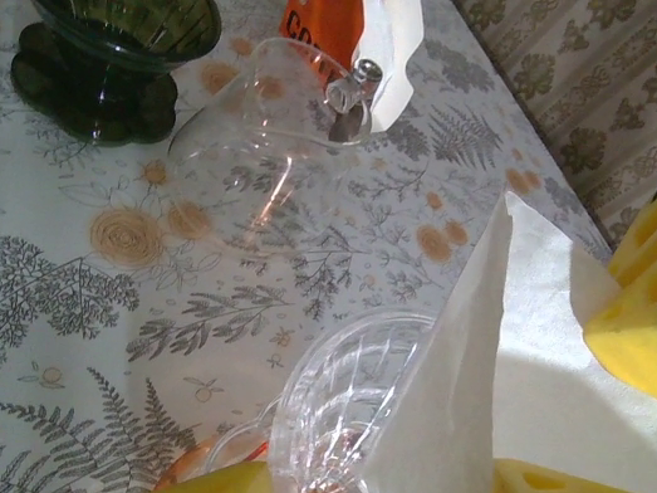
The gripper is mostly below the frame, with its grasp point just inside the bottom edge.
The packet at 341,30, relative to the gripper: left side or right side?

Left for the packet at 341,30.

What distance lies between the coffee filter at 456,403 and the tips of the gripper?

approx 0.021 m

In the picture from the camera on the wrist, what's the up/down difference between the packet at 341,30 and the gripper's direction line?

Jog 0.099 m up.

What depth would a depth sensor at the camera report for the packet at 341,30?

It's 0.404 m away.

